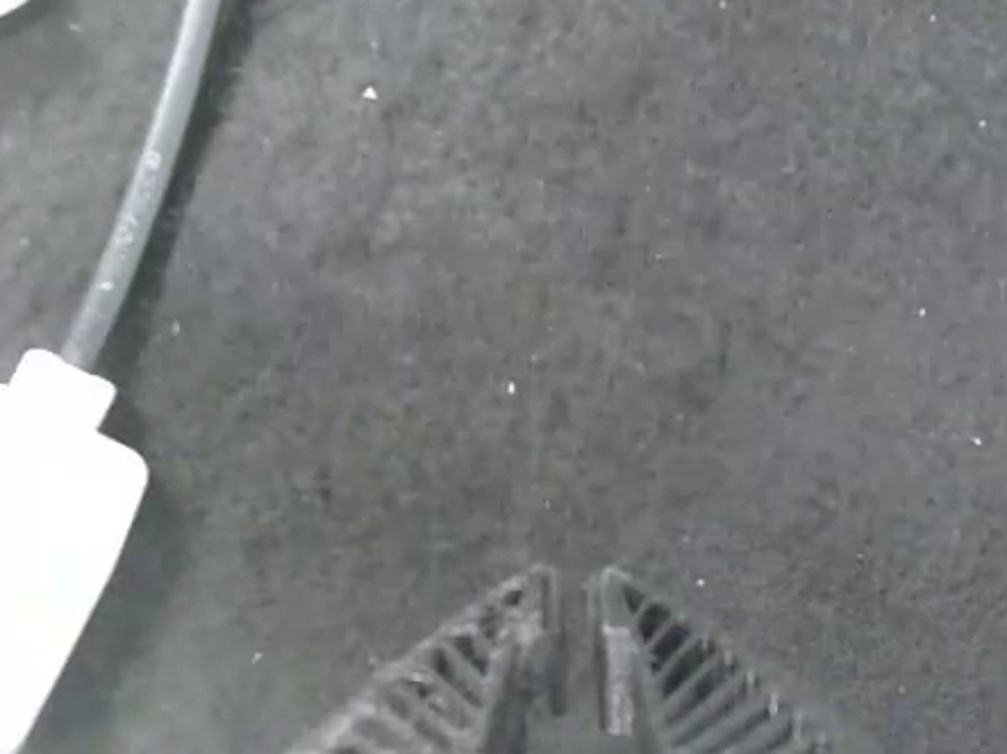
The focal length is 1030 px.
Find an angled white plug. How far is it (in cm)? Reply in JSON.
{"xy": [42, 491], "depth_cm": 14.4}
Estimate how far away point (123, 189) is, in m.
0.15
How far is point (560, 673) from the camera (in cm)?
12.3
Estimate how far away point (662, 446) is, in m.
0.14
